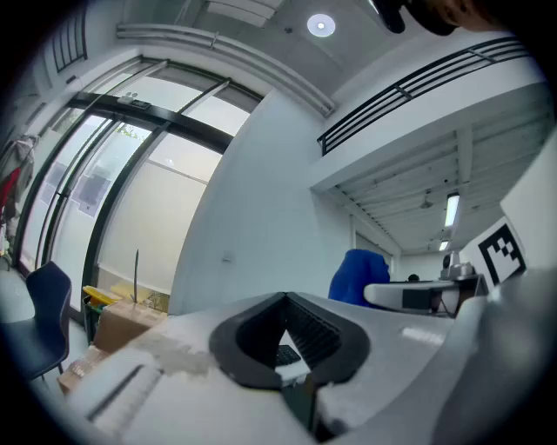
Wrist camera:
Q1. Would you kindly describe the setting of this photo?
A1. It is a bright indoor room with white walls, tall glass doors and a railed upper level.

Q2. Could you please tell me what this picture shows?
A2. A wide-angle view shows a dark gripper over a pale surface in a white-walled room, with a chair and a cardboard box to the left and a blue object further back.

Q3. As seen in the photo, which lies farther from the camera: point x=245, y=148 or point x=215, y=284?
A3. point x=245, y=148

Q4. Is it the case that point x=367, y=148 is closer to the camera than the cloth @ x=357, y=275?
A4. No

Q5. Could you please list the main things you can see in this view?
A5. Black gripper, chair, cardboard box, blue object, black-and-white marker, railing, glass doors

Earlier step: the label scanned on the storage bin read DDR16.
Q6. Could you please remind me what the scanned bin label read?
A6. DDR16

